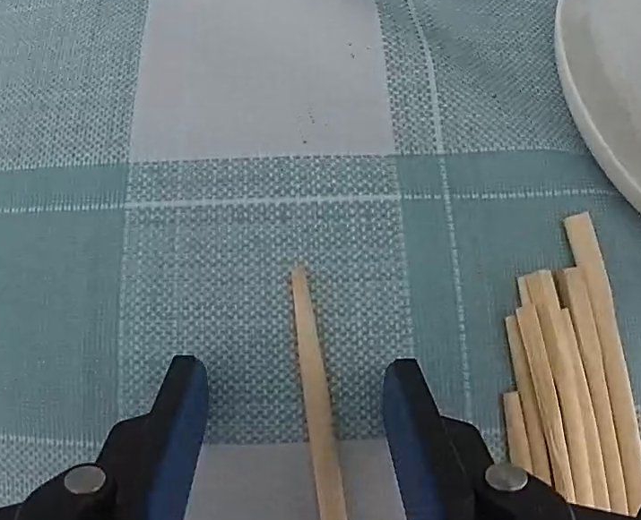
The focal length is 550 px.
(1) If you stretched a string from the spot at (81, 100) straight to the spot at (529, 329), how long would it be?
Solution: 13.5 cm.
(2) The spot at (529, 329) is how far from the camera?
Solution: 12.7 cm.
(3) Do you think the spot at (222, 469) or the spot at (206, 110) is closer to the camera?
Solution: The spot at (222, 469).
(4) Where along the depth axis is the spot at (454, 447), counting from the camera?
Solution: 8.9 cm.
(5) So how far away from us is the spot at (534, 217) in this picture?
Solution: 13.9 cm.
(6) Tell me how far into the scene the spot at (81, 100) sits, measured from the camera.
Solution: 14.2 cm.
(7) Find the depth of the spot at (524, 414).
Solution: 12.3 cm.
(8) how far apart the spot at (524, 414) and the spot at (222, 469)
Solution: 7.2 cm.
